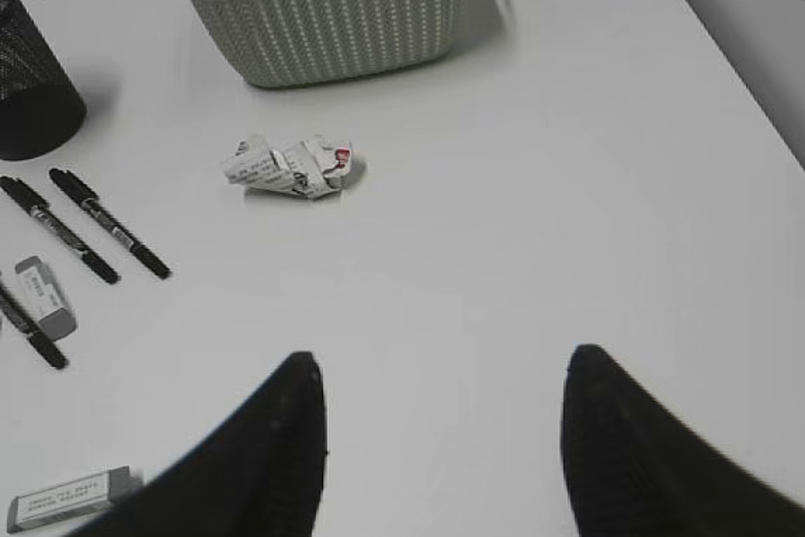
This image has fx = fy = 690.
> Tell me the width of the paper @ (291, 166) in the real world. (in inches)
1.3in
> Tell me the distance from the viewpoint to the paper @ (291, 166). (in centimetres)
43.3cm
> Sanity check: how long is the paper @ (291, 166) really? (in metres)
0.077m
